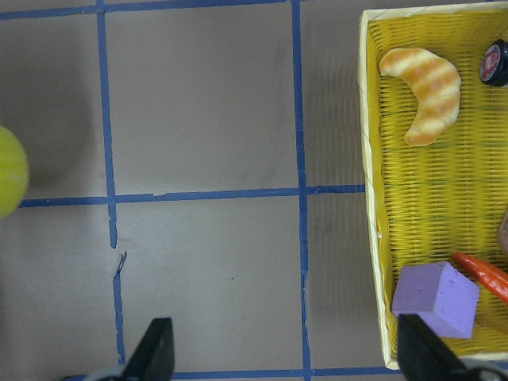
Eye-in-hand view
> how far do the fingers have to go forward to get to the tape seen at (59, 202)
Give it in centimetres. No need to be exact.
That'd be 32 cm.
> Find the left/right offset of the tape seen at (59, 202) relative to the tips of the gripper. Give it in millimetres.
268 mm to the left, approximately.
